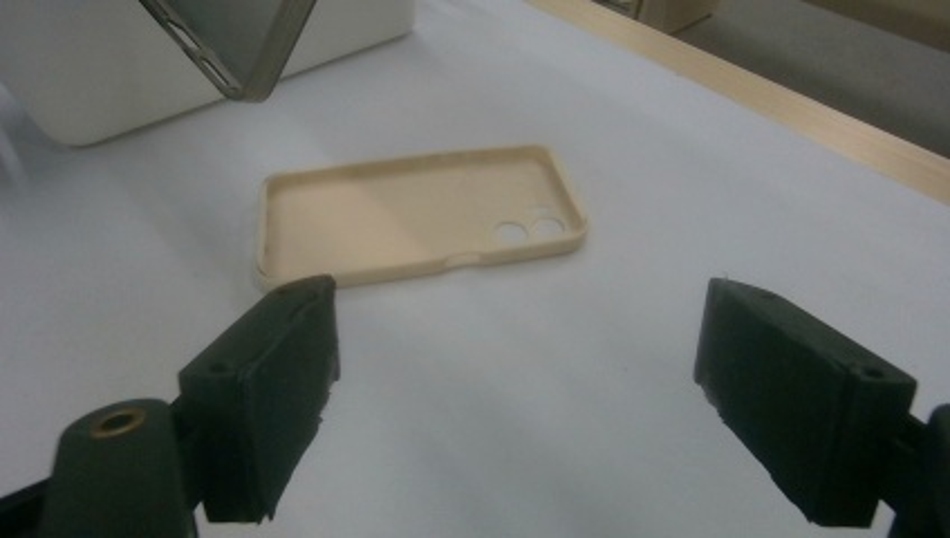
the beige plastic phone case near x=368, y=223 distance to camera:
26.1 cm
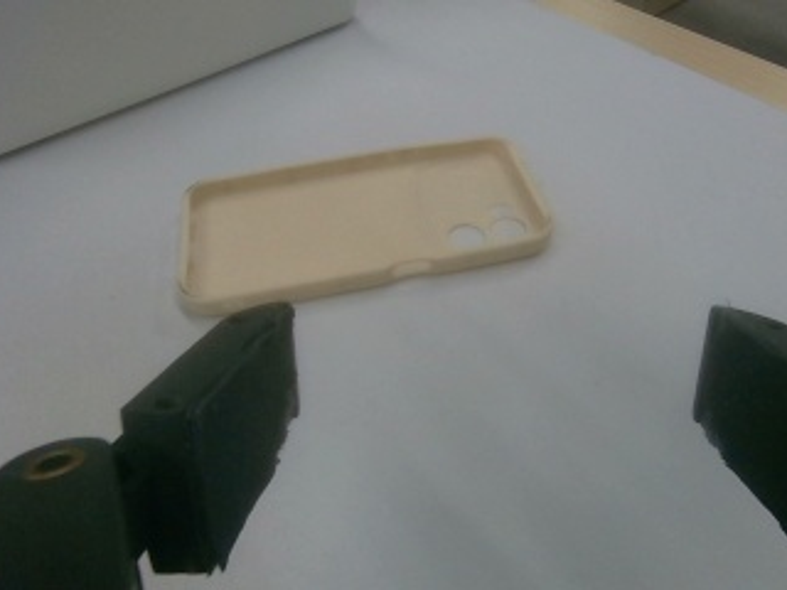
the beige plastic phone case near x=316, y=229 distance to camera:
25.6 cm
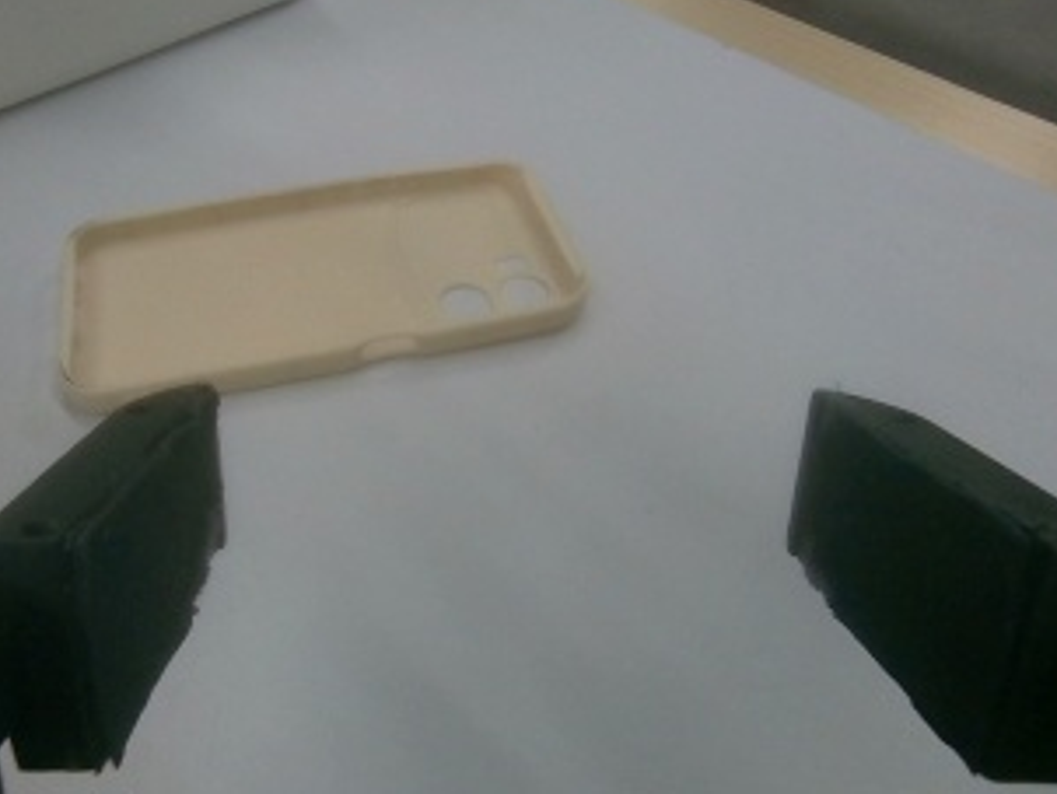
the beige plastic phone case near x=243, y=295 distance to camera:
25.7 cm
